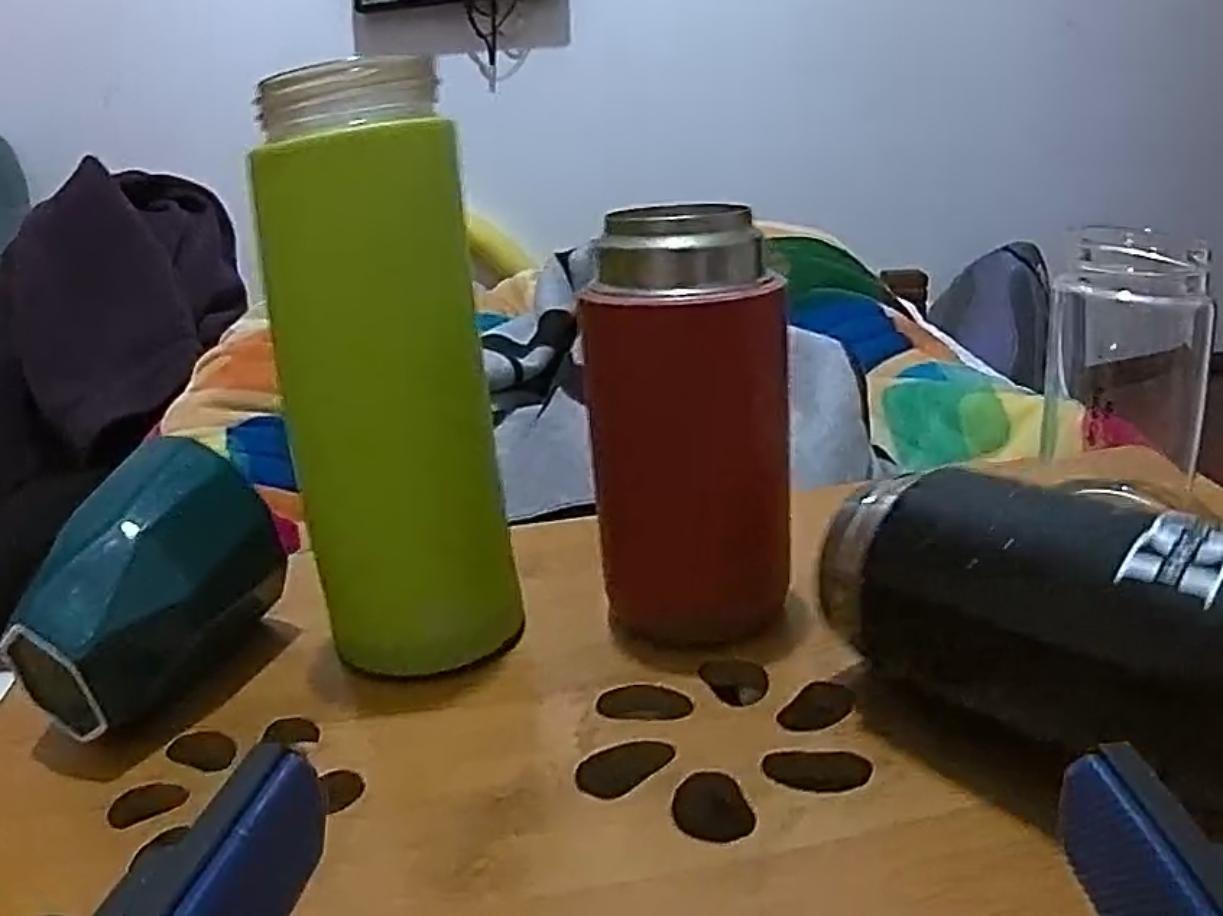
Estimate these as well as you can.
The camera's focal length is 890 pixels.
A curtain drawn sideways across the camera's view hides the red flask sooner than the tall green bottle at x=352, y=163. Was it drawn from the left or right? Right.
Suppose the photo fades out column by column, beginning on the right. Is the tall green bottle at x=352, y=163 gone before the middle of the picture? No.
